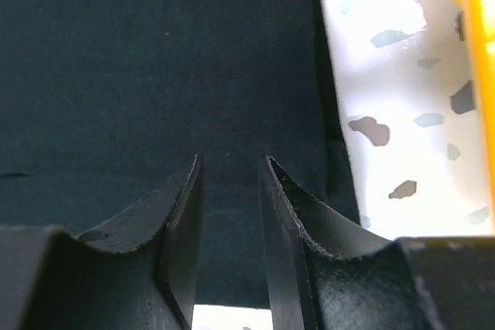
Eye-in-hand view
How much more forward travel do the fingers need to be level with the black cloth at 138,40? 65 millimetres
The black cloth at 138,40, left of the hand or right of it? Left
